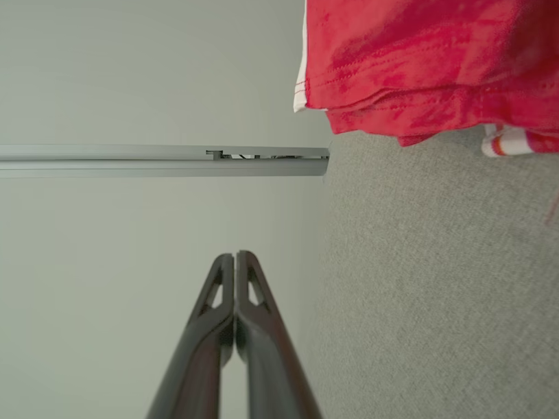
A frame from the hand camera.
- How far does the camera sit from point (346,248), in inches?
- about 13.8in
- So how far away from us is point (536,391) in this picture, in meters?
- about 0.137m
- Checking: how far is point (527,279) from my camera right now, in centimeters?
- about 14.5cm
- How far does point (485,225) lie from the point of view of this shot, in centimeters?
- about 16.8cm
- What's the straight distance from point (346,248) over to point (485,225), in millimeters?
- about 187mm
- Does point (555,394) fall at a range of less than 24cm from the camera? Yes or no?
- yes
